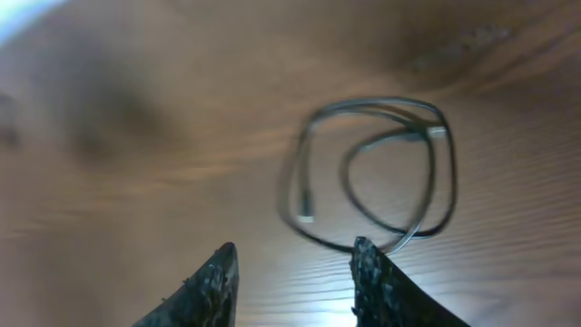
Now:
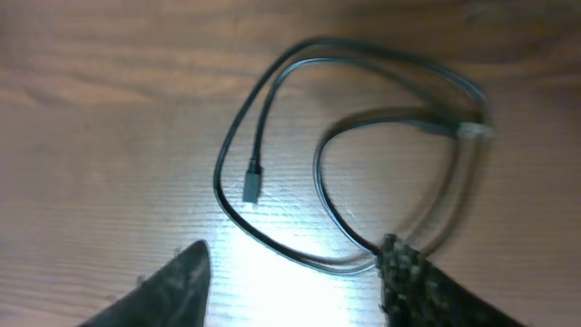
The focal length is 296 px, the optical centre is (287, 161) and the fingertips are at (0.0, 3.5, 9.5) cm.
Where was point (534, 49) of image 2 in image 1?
[459, 74]
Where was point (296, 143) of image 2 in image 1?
[329, 171]
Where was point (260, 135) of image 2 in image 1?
[305, 171]
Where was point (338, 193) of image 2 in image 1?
[365, 198]
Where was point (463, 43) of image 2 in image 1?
[414, 82]
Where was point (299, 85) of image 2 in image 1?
[323, 134]
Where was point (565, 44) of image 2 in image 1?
[478, 66]
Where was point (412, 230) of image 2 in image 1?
[424, 212]
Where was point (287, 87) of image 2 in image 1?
[316, 137]
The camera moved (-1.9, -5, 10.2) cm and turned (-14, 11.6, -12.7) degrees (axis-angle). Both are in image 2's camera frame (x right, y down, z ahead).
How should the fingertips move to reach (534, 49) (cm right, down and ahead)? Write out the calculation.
In image 1: (459, 74)
Lens distortion: small
Without the rotation = (459, 74) rotated by (14, -11.6, 12.7) degrees = (419, 37)
Disparity in x = 419 − 534 = -115 px
Pixels from centre = 419 − 287 = 132 px
Depth = (focal length × move right − pixels from centre × move ahead) ÷ disparity = (296 × (-1.9) − 132 × 10.2) ÷ (-115) = (-562.4 − 1346.4) ÷ (-115) = -1908.8 ÷ (-115) = 16.6 cm
Right of the camera ≈ 14.0 cm
Down from the camera ≈ -6.4 cm
From the fingertips = (right, down, depth) − fingertips = (14.0, -6.4, 16.6) − (0.0, 3.5, 9.5) = (14.0, -9.9, 7.1) cm
If I closed now, would that point be between the fingertips? no
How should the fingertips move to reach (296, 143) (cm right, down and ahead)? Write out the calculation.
In image 1: (329, 171)
Lens distortion: small
Without the rotation = (329, 171) rotated by (14, -11.6, 12.7) degrees = (274, 101)
Disparity in y = 101 − 143 = -42 px
Pixels from centre = 101 − 161 = -60 px
Depth = (focal length × move down − pixels from centre × move ahead) ÷ disparity = (296 × (-5) − (-60) × 10.2) ÷ (-42) = (-1480 − (-612)) ÷ (-42) = -868 ÷ (-42) = 20.7 cm
Right of the camera = (x − centre x) × depth ÷ focal length = (296 − 287) × 20.7 ÷ 296 = 0.6 cm
Down from the camera = (y − centre y) × depth ÷ focal length = (143 − 161) × 20.7 ÷ 296 = -1.3 cm
From the fingertips = (right, down, depth) − fingertips = (0.6, -1.3, 20.7) − (0.0, 3.5, 9.5) = (0.6, -4.8, 11.2) cm
If I closed now, would that point be between the fingertips? no
